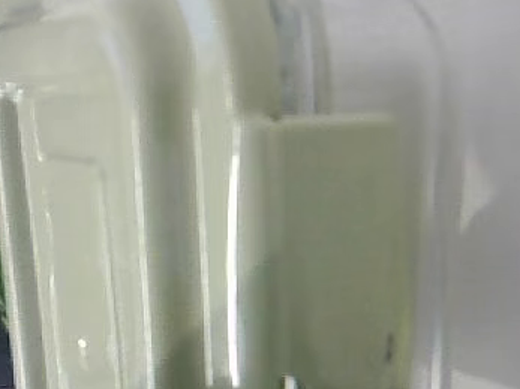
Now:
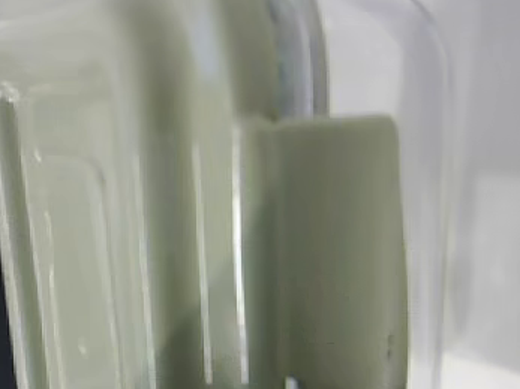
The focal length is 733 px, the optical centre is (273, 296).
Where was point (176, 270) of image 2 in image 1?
moved
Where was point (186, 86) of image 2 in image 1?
moved
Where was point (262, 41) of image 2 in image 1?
moved
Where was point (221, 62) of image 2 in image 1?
moved
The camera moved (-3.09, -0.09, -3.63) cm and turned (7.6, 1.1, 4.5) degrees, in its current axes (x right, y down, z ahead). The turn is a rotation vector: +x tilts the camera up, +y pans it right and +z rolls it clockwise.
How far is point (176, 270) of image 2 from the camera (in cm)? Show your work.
Same point in image 1: it moved, so can't triangulate
Depth by eye ≈ 9.9 cm
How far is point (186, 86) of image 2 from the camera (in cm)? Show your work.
Same point in image 1: it moved, so can't triangulate
Depth by eye ≈ 9.4 cm
